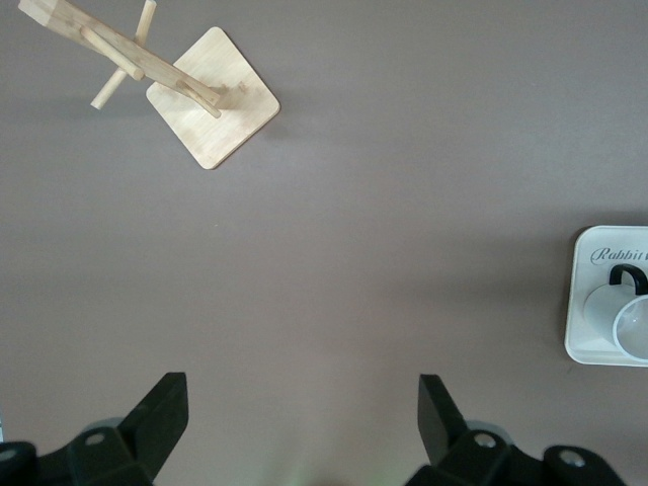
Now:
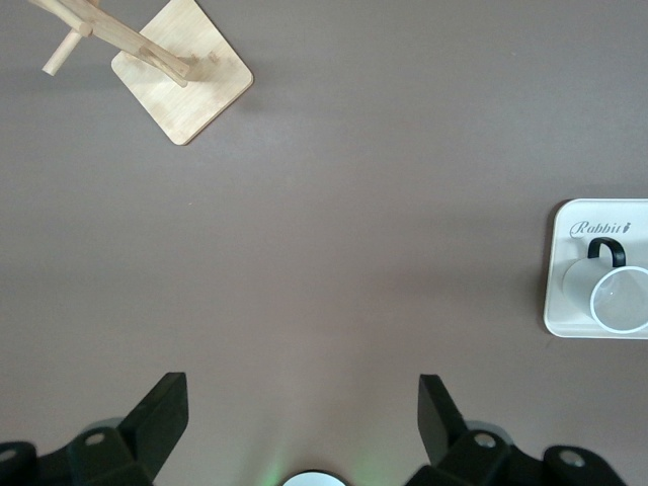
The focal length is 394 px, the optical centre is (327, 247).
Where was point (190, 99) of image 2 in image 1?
[219, 126]
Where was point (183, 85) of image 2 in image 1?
[217, 116]
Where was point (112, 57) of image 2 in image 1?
[148, 86]
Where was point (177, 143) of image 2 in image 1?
[206, 167]
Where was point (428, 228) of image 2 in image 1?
[448, 252]
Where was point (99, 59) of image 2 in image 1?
[136, 89]
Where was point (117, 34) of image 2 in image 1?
[159, 71]
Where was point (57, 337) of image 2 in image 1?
[83, 352]
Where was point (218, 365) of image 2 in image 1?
[238, 383]
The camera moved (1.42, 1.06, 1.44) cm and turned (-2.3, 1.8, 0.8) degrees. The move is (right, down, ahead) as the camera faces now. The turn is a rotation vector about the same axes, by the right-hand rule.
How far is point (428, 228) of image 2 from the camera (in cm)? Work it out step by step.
In image 1: (448, 252)
Lens distortion: small
Corrected for the turn = (448, 252) rotated by (2.3, -1.8, -0.8) degrees = (435, 235)
Shift in x = 435 - 428 = 7 px, too small to triangulate
Depth ≈ 61.4 cm
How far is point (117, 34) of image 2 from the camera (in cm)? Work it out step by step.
In image 1: (159, 71)
Lens distortion: small
Corrected for the turn = (159, 71) rotated by (2.3, -1.8, -0.8) degrees = (138, 52)
Shift in x = 138 - 117 = 21 px
Pixels from centre = 138 - 327 = -189 px
Depth = (focal length * move right - pixels from centre * move ahead) / shift = (394 * 1.42 - (-189) * 1.44) / 21 = (559.48 - (-272.16)) / 21 = 831.64 / 21 = 39.6 cm
